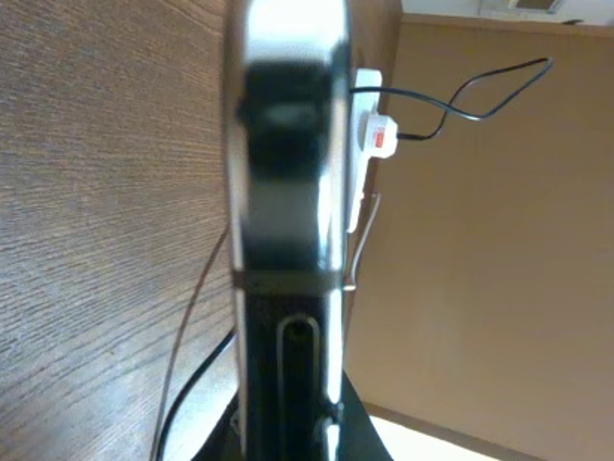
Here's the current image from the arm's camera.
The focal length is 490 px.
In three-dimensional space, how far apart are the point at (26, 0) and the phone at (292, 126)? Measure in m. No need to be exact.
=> 0.12 m
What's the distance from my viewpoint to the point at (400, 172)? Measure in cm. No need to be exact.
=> 95 cm
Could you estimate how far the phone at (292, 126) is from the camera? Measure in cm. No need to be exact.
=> 5 cm
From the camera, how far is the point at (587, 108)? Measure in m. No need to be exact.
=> 0.84 m
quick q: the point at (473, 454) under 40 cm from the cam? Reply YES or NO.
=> NO
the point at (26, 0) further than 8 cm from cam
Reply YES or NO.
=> YES
